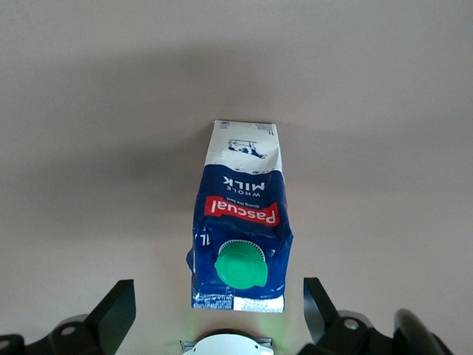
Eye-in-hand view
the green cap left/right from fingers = 0.012 meters to the right
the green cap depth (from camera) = 0.186 meters
